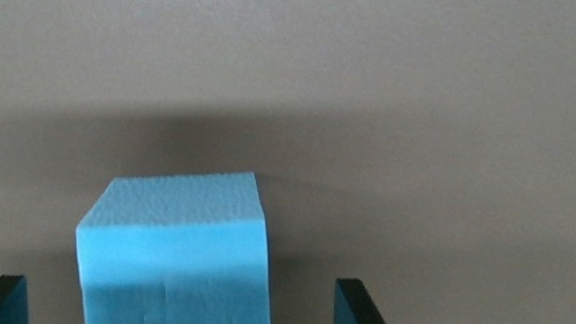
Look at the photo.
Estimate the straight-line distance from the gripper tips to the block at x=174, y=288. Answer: 22 millimetres
